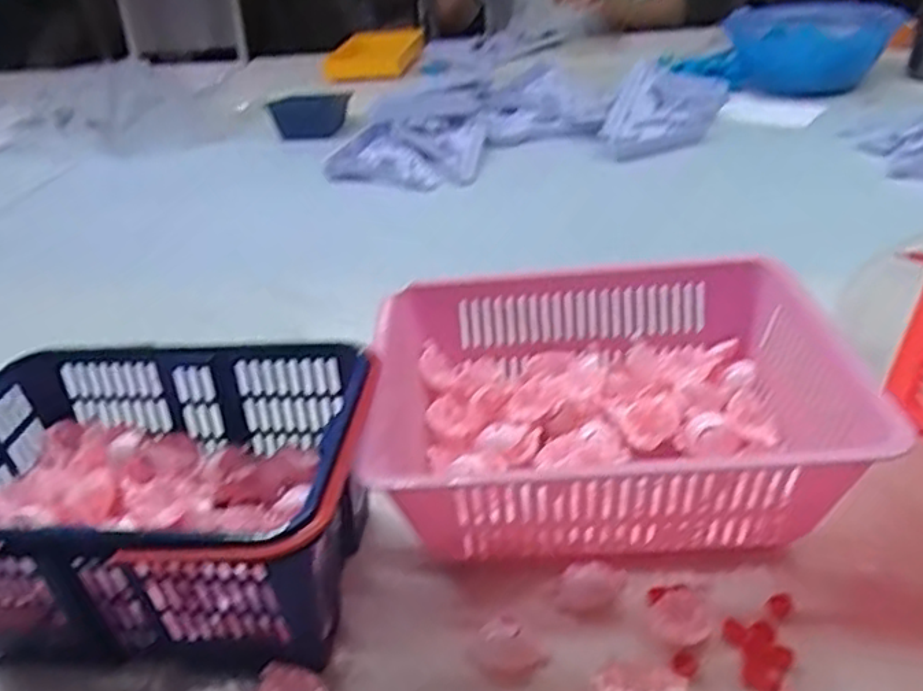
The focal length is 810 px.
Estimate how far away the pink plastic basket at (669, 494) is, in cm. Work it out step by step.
Endpoints: (356, 467), (914, 429)
True size ~ 34.1 cm
Size in the image = sqrt((914 - 356)**2 + (467 - 429)**2) = 559 px
Distance = focal length * true size / size in the image = 810 * 34.1 / 559 = 49.4 cm
